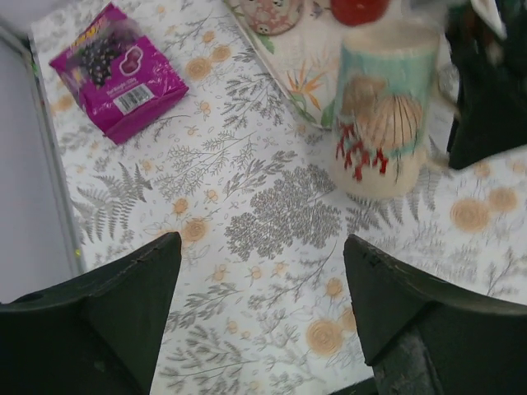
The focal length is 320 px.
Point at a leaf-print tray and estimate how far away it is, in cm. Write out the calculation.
Position in the image: (300, 57)
Edge pixels: (268, 69), (338, 21)
Span in the image = sqrt((338 - 268)**2 + (69 - 21)**2) = 85 px
Physical span ~ 11.9 cm
Distance from the camera = focal length * physical span / span in the image = 320 * 11.9 / 85 = 44.8 cm
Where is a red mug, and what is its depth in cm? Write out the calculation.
Position in the image: (352, 12)
Edge pixels: (333, 13), (384, 13)
Span in the image = 384 - 333 = 51 px
Physical span ~ 6.7 cm
Distance from the camera = focal length * physical span / span in the image = 320 * 6.7 / 51 = 42.0 cm
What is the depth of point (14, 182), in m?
0.441
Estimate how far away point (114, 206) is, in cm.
44.6
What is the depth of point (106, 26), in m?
0.437
